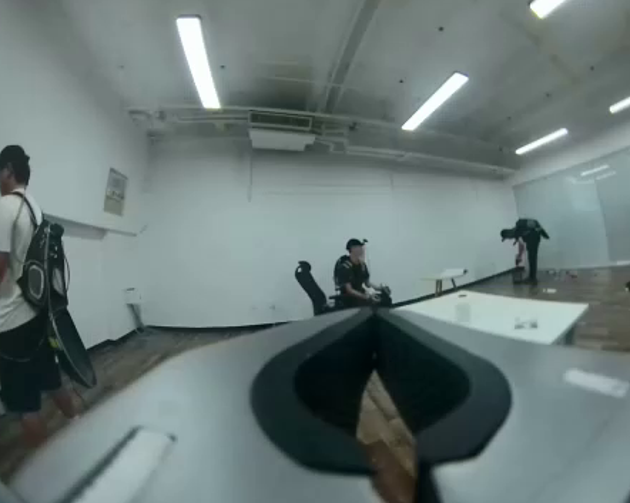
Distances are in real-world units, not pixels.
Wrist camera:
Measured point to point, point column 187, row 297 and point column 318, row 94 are 3.2 metres apart.
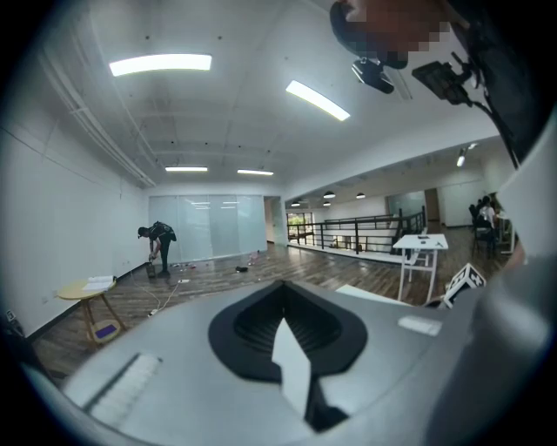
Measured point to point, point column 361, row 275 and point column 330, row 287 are 0.7 metres apart.
